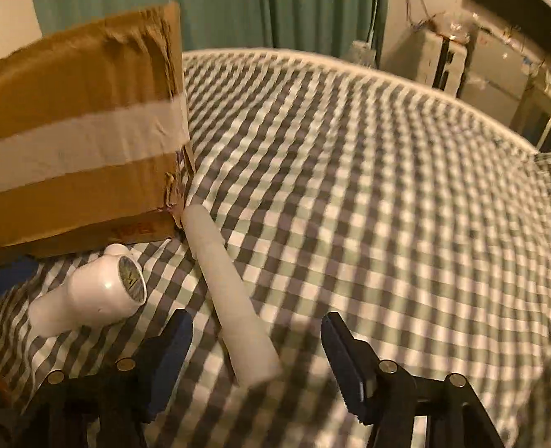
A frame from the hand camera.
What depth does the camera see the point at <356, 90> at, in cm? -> Its depth is about 27.3 centimeters.
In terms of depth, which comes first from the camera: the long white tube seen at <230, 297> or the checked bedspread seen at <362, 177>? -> The long white tube is the nearer one.
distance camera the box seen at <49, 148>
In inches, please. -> Somewhere near 3.1 inches.
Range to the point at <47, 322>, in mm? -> Close to 110 millimeters.
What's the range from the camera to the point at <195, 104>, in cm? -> Around 27.9 centimeters.
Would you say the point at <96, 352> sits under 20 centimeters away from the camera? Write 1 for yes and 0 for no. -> 1
